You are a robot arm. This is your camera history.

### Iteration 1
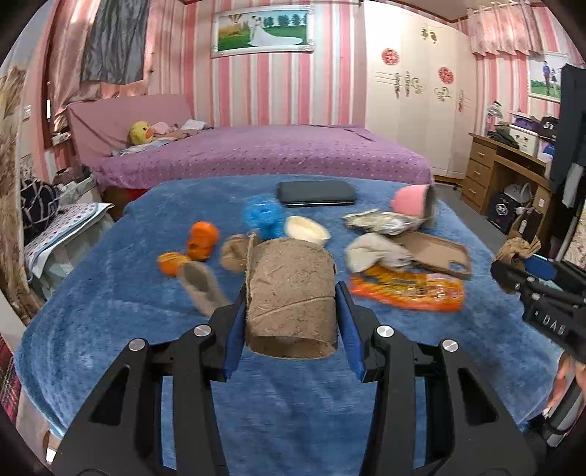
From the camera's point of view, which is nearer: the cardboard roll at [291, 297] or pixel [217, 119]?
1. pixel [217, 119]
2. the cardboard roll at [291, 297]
2. the cardboard roll at [291, 297]


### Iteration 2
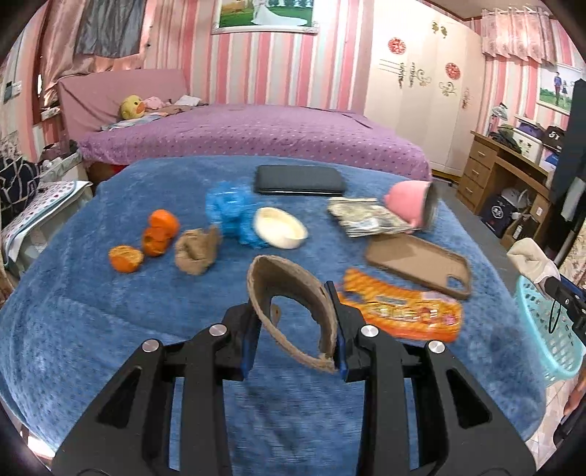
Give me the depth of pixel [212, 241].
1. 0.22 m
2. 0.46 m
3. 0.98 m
1. 0.22 m

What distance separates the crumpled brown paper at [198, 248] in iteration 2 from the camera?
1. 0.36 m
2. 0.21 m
2. 0.21 m

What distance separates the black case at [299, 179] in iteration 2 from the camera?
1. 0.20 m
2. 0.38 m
2. 0.38 m

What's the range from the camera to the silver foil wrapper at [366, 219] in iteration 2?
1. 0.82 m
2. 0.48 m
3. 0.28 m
3. 0.28 m

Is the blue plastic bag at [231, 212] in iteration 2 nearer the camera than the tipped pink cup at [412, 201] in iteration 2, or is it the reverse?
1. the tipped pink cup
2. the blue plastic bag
2. the blue plastic bag

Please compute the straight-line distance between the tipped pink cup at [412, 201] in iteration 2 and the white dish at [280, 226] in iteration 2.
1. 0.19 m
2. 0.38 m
1. 0.19 m

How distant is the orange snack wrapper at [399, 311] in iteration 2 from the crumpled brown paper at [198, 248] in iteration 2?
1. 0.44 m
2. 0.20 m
2. 0.20 m

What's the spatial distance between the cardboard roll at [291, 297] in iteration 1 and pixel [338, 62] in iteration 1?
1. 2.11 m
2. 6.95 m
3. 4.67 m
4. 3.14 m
4. 3.14 m

